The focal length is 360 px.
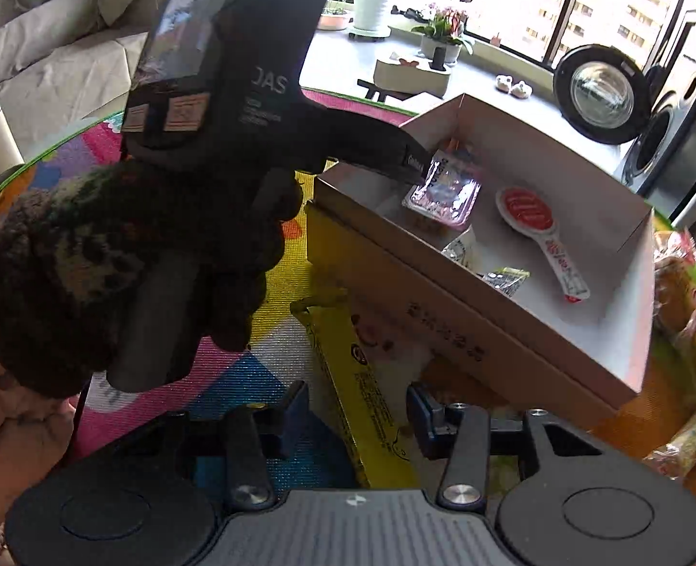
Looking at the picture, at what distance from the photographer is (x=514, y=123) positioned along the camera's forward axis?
259 millimetres

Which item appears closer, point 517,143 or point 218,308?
point 218,308

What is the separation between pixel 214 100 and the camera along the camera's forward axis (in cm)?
8.9

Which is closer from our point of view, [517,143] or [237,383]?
[237,383]

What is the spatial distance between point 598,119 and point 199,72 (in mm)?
1851

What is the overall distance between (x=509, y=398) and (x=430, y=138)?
200 mm

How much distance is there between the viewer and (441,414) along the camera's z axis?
0.309 ft

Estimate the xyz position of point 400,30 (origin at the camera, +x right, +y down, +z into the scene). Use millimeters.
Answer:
(366, -1864, 2145)

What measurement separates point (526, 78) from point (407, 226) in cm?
248.3

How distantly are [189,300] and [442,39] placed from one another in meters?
2.380

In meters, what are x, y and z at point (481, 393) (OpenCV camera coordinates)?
(0.075, 0.061, 0.185)

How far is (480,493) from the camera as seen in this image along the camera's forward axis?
0.175 ft

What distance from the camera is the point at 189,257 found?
0.122m

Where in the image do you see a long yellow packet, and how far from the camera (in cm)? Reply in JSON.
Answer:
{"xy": [366, 403], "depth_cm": 17.1}

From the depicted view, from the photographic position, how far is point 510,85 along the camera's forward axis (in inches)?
71.47

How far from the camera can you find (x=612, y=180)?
226mm

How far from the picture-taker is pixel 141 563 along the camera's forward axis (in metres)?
0.033

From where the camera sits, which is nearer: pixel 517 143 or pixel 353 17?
pixel 517 143
